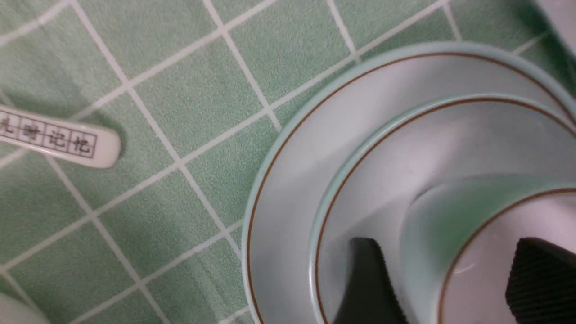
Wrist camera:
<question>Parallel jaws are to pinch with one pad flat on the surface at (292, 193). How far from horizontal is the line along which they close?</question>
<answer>78°</answer>
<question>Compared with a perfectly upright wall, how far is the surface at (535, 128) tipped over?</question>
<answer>86°</answer>
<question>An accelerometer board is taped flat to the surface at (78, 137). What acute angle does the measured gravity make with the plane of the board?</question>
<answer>81°</answer>
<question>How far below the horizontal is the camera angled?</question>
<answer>76°</answer>
